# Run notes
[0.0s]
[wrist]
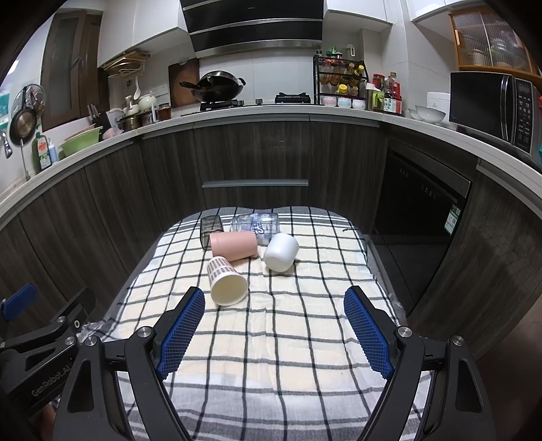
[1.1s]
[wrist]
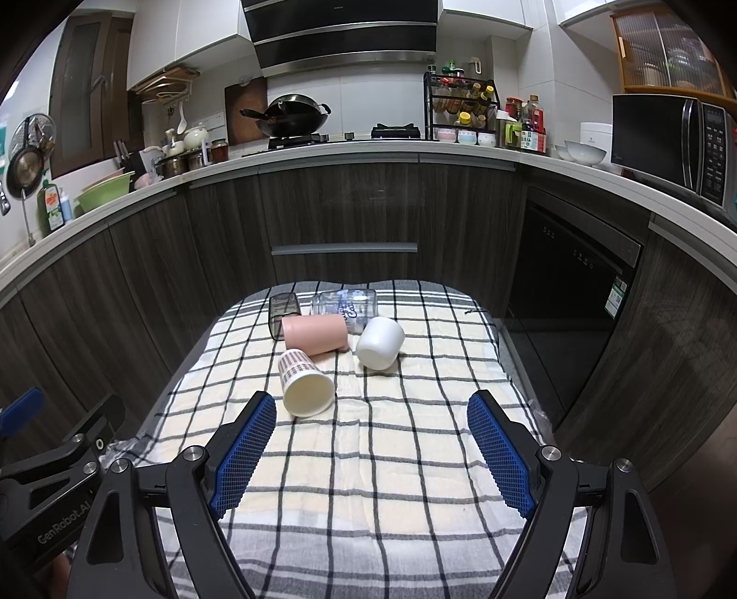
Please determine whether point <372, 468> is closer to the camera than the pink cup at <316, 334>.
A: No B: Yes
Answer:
B: Yes
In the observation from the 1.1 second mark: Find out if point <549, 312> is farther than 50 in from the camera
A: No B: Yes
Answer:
A: No
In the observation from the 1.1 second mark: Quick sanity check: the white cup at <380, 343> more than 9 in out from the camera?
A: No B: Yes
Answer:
B: Yes
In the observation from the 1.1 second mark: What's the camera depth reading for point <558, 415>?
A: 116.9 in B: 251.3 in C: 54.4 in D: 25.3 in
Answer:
D: 25.3 in
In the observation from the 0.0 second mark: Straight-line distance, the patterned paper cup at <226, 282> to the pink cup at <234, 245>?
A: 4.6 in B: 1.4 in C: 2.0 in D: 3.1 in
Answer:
A: 4.6 in
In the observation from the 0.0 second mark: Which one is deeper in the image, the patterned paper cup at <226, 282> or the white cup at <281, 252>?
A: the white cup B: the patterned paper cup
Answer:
A: the white cup
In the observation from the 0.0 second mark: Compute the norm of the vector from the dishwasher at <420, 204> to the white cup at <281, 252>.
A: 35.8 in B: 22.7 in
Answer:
B: 22.7 in
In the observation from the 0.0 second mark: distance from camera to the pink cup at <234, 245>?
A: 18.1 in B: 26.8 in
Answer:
A: 18.1 in
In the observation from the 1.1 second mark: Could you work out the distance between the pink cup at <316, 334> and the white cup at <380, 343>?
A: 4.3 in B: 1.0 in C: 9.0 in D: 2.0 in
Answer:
A: 4.3 in
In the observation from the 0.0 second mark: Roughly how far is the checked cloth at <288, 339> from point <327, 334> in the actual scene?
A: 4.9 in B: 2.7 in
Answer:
B: 2.7 in
